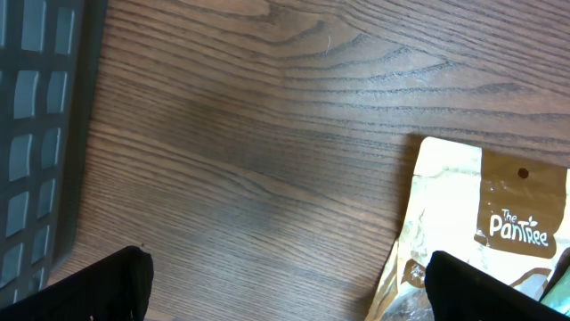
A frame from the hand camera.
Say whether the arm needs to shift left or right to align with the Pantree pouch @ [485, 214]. Right
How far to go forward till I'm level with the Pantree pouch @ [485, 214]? 87 mm
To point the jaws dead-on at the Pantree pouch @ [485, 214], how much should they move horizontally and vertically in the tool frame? Right: 135 mm, then down: 45 mm
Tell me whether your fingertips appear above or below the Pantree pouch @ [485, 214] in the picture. Below
